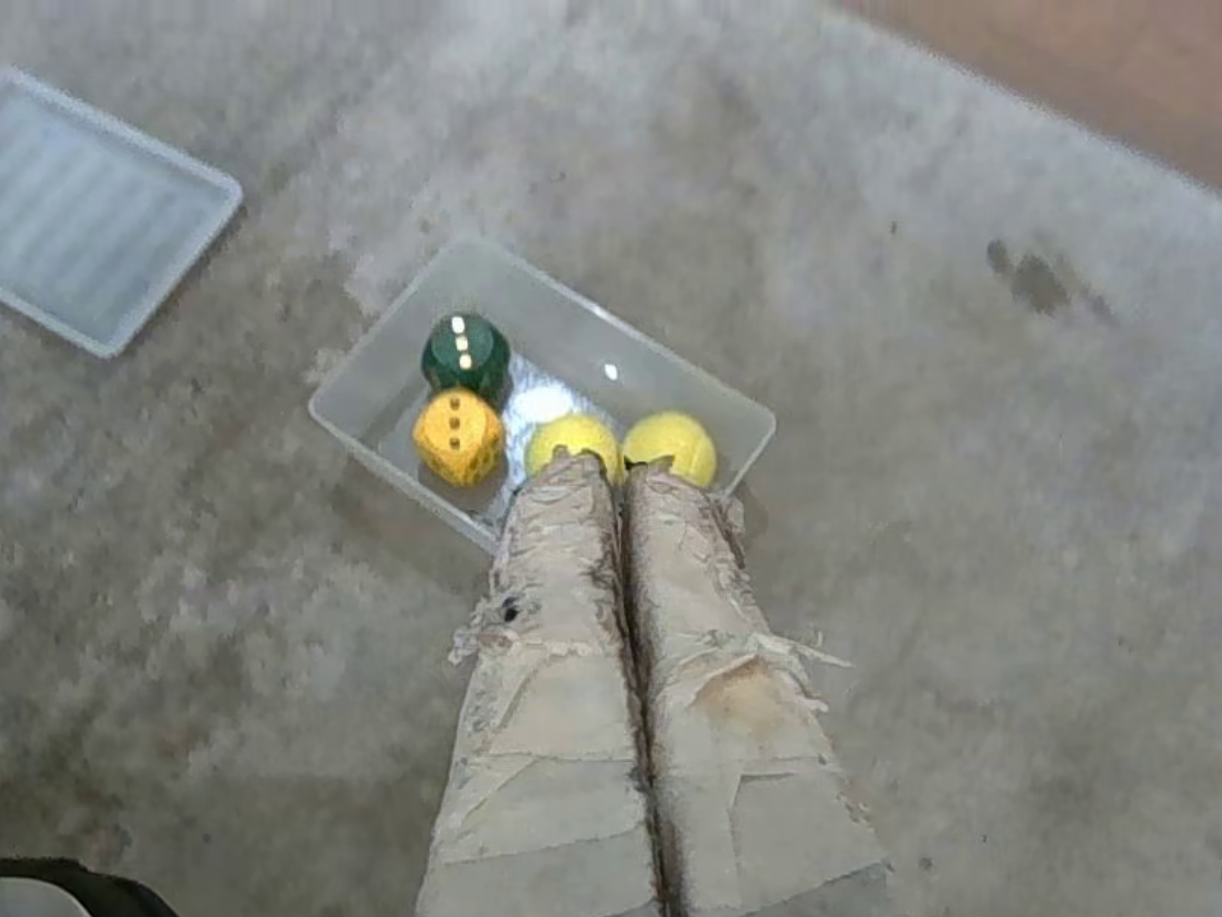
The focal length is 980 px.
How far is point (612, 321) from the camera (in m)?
0.69
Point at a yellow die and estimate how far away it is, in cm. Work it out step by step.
Position in the image: (456, 430)
Opposite edges: (426, 405), (490, 469)
Apparent size = sqrt((490 - 426)**2 + (469 - 405)**2) = 91 px
Actual size ~ 6.2 cm
Distance from the camera = focal length * actual size / apparent size = 980 * 6.2 / 91 = 66.8 cm
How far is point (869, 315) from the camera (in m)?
0.74
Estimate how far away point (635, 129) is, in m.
0.81
